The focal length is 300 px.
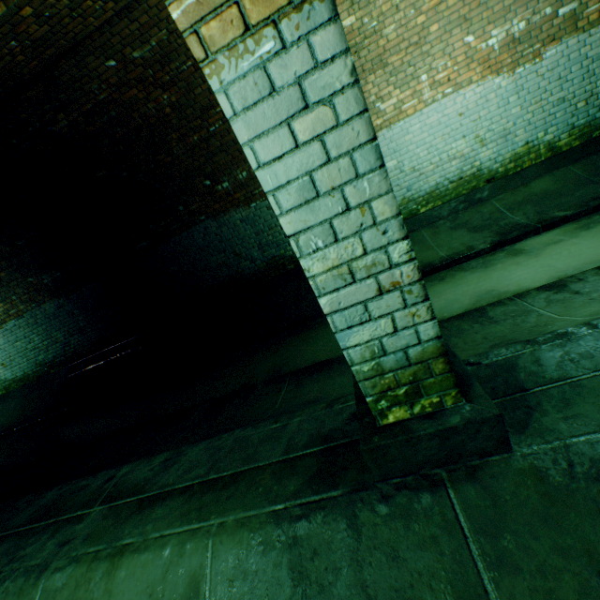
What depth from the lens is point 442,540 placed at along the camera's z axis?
1226 mm

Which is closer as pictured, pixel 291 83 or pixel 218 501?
pixel 291 83

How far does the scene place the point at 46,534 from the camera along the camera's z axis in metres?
2.25

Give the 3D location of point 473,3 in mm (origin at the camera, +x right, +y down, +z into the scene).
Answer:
(2629, -4486, 4535)

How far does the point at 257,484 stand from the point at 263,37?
2.13 metres

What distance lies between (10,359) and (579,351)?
11426 mm

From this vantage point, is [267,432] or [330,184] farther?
[267,432]

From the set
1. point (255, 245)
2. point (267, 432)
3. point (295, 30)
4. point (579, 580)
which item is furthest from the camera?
point (255, 245)

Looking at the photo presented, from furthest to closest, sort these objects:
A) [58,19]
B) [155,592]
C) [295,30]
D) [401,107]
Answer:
[401,107] > [58,19] > [155,592] > [295,30]

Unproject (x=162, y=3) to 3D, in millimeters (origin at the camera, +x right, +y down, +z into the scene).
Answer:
(-1741, -3761, 3803)

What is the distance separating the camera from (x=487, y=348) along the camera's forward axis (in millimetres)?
2230

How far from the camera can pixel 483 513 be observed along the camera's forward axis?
1221 millimetres

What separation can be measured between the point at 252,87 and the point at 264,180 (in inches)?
11.6

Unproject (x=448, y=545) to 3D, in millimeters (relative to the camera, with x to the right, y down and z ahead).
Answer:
(599, 989, 1210)

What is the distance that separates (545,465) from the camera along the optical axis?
123 cm

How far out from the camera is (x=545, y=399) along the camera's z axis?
149 cm

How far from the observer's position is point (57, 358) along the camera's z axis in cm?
793

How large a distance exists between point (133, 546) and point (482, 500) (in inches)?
76.4

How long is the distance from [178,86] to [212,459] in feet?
17.8

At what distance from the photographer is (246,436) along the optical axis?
7.45 ft

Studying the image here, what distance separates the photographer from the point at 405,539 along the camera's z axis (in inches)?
50.2

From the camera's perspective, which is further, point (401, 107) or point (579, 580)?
point (401, 107)

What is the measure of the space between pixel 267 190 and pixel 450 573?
1636 millimetres
